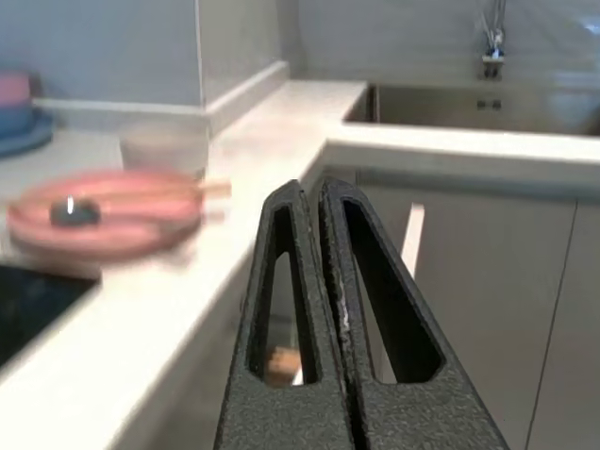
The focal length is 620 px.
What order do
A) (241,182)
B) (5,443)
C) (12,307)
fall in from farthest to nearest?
(241,182), (12,307), (5,443)

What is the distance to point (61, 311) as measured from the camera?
18.05 inches

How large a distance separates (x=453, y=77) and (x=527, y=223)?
63.8 centimetres

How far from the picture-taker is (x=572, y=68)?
1.400m

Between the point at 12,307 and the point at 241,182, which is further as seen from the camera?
the point at 241,182

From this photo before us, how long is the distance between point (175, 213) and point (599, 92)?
103.5 centimetres

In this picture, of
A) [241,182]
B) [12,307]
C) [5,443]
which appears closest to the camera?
[5,443]

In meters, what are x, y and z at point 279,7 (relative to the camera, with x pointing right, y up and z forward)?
(-0.047, 0.456, 1.279)

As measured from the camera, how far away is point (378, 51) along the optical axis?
1.490 m

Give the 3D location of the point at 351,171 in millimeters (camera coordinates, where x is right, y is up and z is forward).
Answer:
(74, 82, 940)

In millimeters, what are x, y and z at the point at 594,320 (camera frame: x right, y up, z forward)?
(438, -143, 943)

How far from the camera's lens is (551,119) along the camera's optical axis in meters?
1.346

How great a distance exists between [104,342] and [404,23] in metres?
1.220

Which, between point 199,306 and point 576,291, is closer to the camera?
point 199,306

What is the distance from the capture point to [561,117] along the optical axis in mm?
1340

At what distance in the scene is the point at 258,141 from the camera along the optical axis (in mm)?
919

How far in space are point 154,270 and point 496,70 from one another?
110.1 cm

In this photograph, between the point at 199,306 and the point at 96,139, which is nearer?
the point at 199,306

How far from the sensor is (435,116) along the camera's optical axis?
1.422m

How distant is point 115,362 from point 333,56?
1.241 metres

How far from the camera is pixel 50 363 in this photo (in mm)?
401

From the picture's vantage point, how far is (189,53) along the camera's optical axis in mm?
887

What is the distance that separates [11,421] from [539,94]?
125.7 cm
